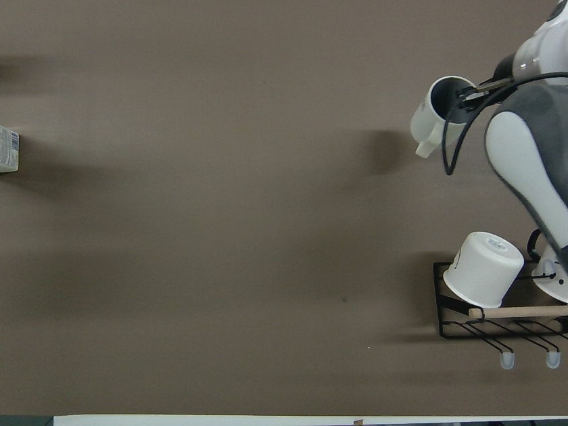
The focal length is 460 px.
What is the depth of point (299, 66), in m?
0.88
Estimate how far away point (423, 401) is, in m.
0.81
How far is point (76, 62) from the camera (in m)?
0.88
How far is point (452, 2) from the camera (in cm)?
89.2
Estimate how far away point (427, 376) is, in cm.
81.8
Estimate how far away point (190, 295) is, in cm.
83.9
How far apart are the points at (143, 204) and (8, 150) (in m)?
0.26
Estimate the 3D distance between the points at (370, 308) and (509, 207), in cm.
31.5
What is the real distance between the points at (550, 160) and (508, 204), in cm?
50.7
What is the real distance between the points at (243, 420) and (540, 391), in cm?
52.7
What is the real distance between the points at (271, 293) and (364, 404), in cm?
25.1
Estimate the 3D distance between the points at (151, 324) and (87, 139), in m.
0.36
